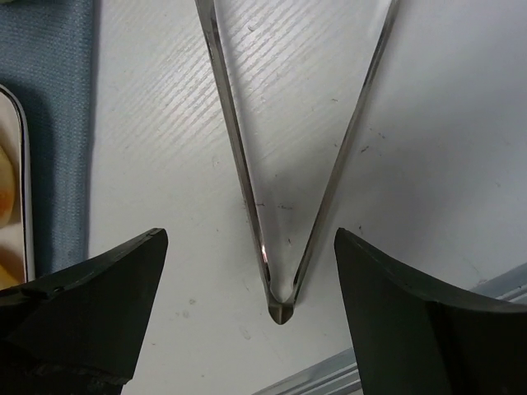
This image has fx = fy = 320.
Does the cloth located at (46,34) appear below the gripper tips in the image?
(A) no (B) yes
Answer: A
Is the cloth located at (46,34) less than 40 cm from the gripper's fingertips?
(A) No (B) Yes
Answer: B
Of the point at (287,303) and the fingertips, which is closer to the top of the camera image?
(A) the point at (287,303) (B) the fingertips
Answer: B
